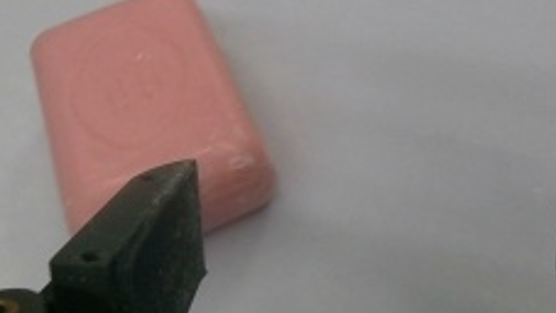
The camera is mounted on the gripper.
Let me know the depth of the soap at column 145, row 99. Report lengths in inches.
It's roughly 5.8 in from the lens.
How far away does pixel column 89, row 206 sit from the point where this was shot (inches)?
About 5.3 in from the camera.
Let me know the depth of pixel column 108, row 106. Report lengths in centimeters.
Approximately 14.7 cm.
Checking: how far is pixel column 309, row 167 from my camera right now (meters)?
Close to 0.158 m.
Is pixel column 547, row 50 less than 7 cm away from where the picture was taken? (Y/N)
N.
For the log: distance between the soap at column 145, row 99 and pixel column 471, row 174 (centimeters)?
About 9.2 cm, straight-line.
